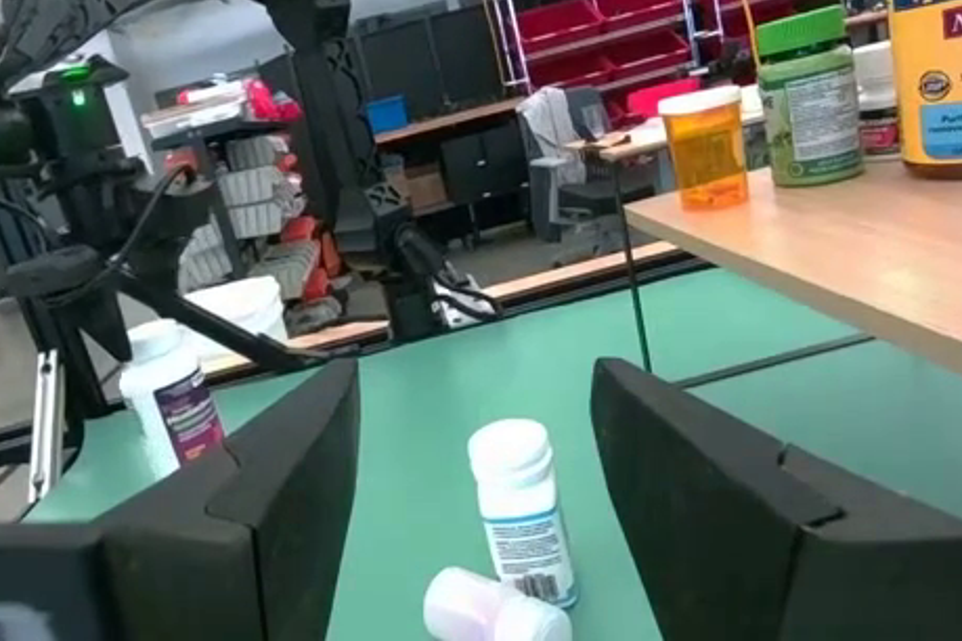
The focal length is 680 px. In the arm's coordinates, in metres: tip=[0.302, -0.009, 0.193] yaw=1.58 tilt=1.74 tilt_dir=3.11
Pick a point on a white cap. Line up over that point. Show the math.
White cap: at (478, 610)
Spot straight below the gripper: below the image
Offset right in the image ≈ -0.024 m
Offset up in the image ≈ 0.161 m
Image right, in the arm's axes = (cos(yaw), sin(yaw)) = (cos(1.58), sin(1.58)) = (-0.009, 1.000)
Image up, in the arm's axes = (-sin(yaw), cos(yaw)) = (-1.000, -0.009)
Move = offset right × image right + offset up × image up = -0.024 × (-0.009, 1.000) + 0.161 × (-1.000, -0.009) = (-0.161, -0.025) m
New position = tip + move = (0.302, -0.009) + (-0.161, -0.025) = (0.141, -0.034) m
Length of the move = √((-0.161)² + (-0.025)²) = 0.163 m
Already lined up (within 0.02 m)? 0.163 ≥ 0.02, so no
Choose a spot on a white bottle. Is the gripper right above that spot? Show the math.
White bottle: at (512, 455)
Spot straight below the gripper: below the image
Offset right in the image ≈ 0.008 m
Offset up in the image ≈ 0.191 m
Image right, in the arm's axes = (cos(yaw), sin(yaw)) = (cos(1.58), sin(1.58)) = (-0.009, 1.000)
Image up, in the arm's axes = (-sin(yaw), cos(yaw)) = (-1.000, -0.009)
Move = offset right × image right + offset up × image up = 0.008 × (-0.009, 1.000) + 0.191 × (-1.000, -0.009) = (-0.191, 0.006) m
New position = tip + move = (0.302, -0.009) + (-0.191, 0.006) = (0.111, -0.003) m
Length of the move = √((-0.191)² + 0.006²) = 0.191 m
Lined up (within 0.02 m)? 0.191 ≥ 0.02, so no
